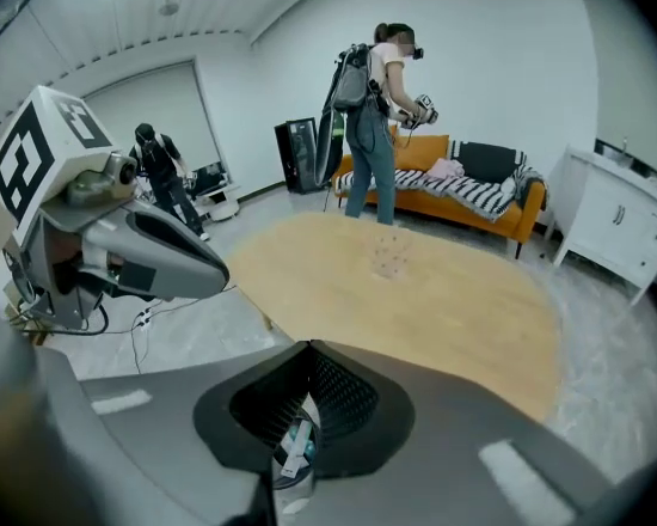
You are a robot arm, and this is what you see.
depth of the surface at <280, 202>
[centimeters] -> 252.4 cm.
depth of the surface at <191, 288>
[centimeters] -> 9.7 cm.
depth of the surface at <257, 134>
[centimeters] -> 257.6 cm.
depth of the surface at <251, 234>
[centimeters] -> 180.2 cm.
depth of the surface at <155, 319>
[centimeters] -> 95.7 cm.
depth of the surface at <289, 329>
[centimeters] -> 35.6 cm.
